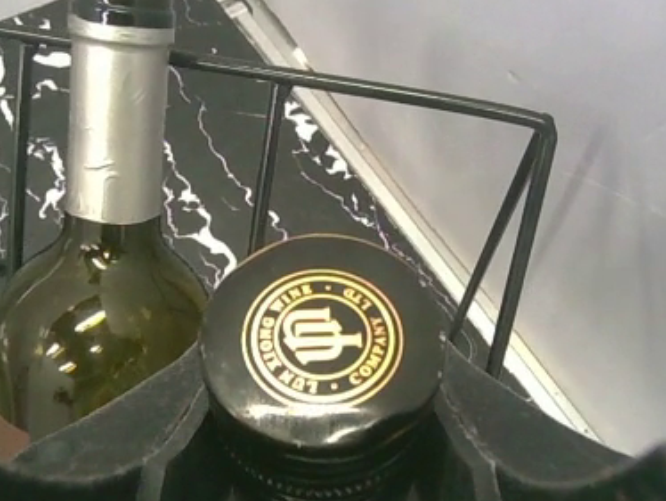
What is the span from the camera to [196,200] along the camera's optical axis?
16.75 inches

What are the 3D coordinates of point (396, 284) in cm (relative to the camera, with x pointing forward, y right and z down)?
(9.0, 0.8, 0.4)

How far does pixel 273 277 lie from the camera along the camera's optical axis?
0.093m

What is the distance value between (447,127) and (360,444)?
0.300 m

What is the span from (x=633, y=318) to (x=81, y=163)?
0.767ft

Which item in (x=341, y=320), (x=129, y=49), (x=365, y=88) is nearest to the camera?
(x=341, y=320)

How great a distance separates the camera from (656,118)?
0.228m

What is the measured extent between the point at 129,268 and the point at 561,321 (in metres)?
0.236

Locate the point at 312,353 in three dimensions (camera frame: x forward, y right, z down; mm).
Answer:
(86, -3, 13)

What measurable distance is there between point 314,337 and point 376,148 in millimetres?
378

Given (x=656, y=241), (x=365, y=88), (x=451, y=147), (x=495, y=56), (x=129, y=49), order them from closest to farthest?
(x=129, y=49), (x=365, y=88), (x=656, y=241), (x=495, y=56), (x=451, y=147)

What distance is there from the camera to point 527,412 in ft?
0.296

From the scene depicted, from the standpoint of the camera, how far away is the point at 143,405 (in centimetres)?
9.1

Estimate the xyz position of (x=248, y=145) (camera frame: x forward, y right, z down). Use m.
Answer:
(0.443, -0.054, -0.067)

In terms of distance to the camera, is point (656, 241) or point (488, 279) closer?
point (656, 241)

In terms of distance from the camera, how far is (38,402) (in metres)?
0.208

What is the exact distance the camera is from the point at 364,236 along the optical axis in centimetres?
42.1

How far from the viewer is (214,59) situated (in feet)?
0.701

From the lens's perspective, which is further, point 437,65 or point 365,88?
point 437,65

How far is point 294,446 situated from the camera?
0.274 ft

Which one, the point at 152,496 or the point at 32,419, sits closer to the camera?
the point at 152,496

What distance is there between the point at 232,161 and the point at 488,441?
37.5 cm

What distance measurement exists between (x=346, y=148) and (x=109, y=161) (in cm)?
26.5
